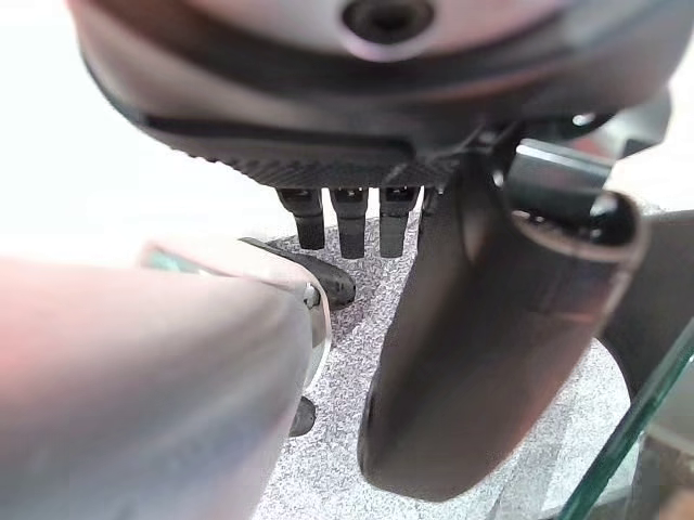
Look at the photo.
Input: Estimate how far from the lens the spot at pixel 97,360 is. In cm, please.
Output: 7.8 cm.
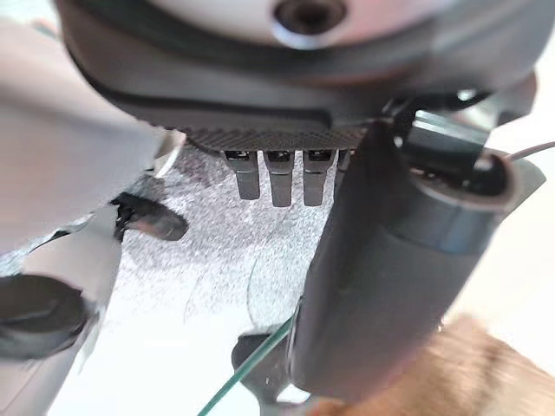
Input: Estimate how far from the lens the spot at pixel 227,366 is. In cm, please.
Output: 80.4 cm.
